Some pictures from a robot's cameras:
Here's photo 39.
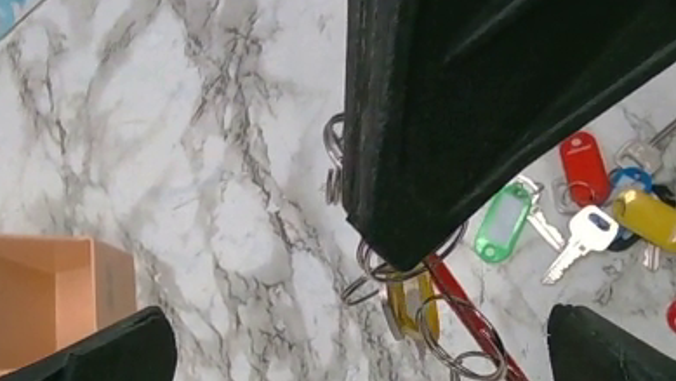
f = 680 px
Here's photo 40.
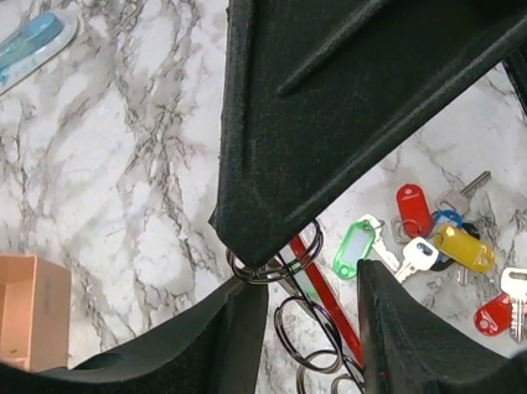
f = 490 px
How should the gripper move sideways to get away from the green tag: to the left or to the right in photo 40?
Left.
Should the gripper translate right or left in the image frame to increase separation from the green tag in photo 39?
Left.
